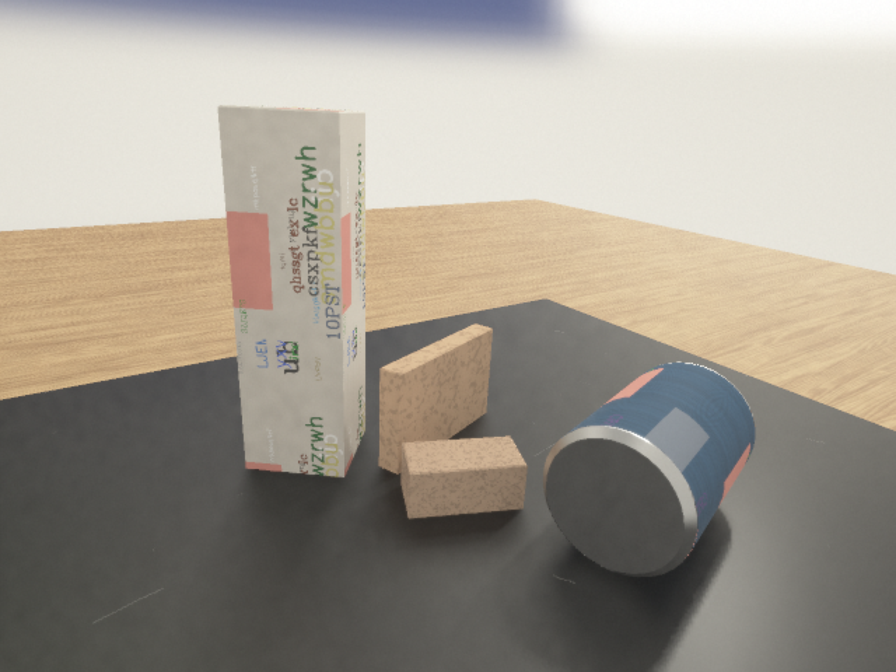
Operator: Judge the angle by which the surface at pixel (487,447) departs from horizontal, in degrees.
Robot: 0
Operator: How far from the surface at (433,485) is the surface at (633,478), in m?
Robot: 0.102
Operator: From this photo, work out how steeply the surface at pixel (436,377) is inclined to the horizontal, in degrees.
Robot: 90
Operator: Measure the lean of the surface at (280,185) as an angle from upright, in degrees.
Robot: 0
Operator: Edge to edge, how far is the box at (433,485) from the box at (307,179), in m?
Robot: 0.033
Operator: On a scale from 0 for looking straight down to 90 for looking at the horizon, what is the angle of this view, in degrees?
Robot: 69
